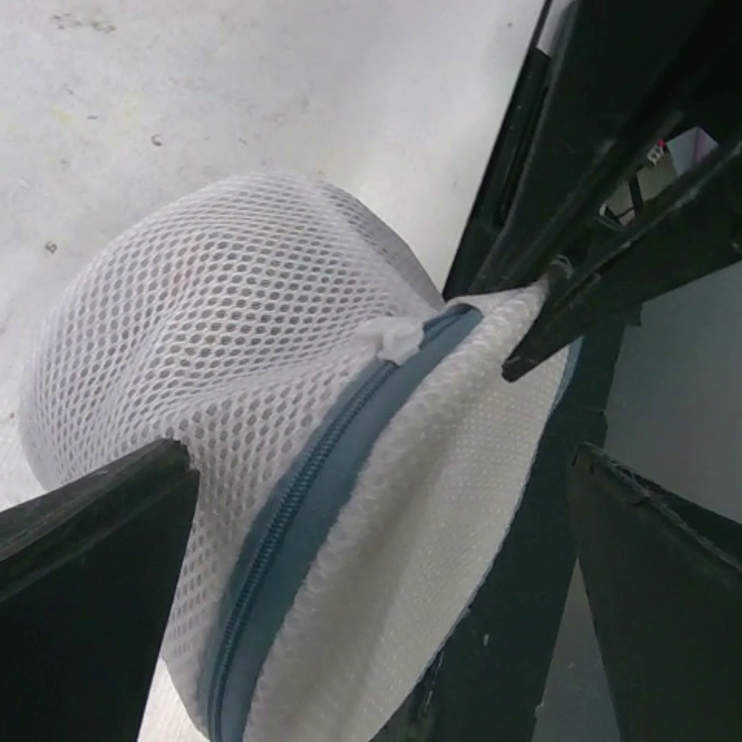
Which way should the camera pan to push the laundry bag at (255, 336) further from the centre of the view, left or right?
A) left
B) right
B
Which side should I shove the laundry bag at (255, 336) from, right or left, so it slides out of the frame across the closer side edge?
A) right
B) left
A
